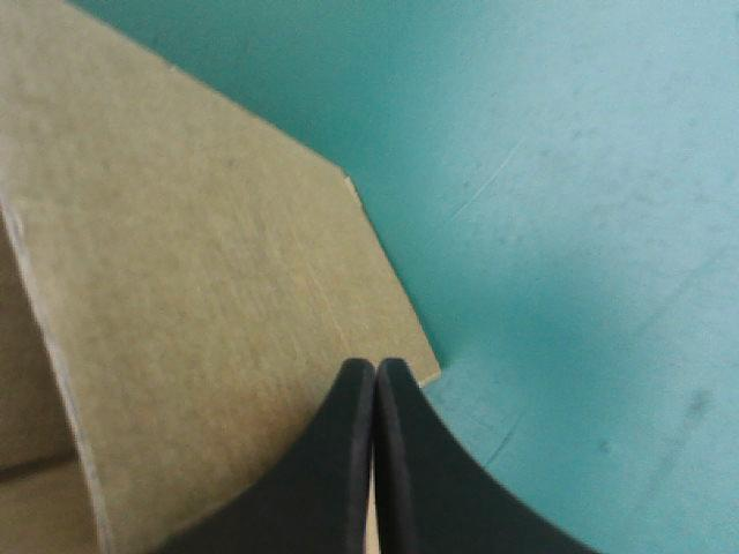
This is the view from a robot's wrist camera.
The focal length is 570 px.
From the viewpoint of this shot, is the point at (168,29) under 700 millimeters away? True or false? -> True.
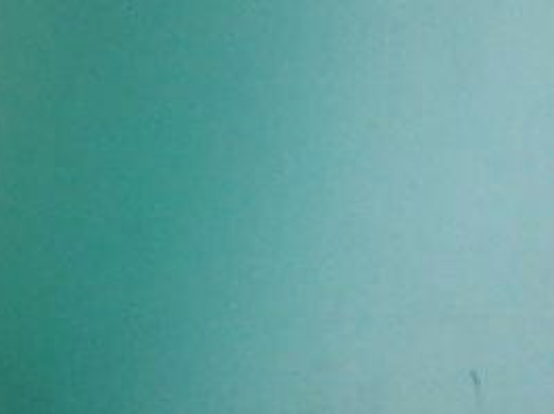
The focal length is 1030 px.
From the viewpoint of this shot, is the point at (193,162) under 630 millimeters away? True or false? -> True.
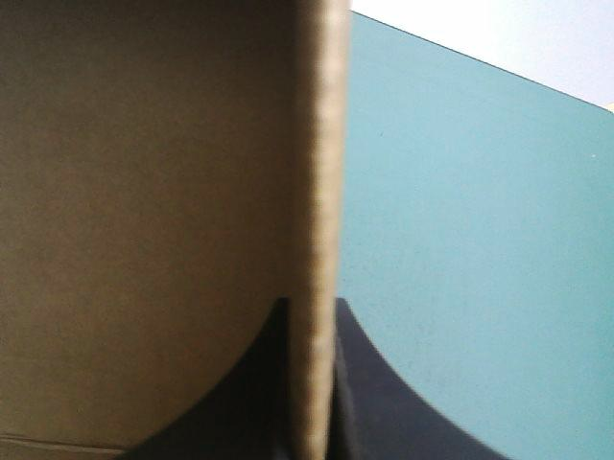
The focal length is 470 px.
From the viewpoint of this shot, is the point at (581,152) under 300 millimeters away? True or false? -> False.
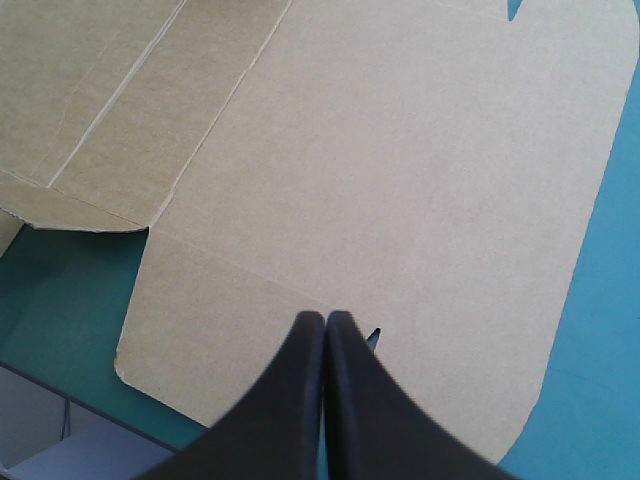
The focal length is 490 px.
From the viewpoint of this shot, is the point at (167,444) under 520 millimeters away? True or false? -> True.
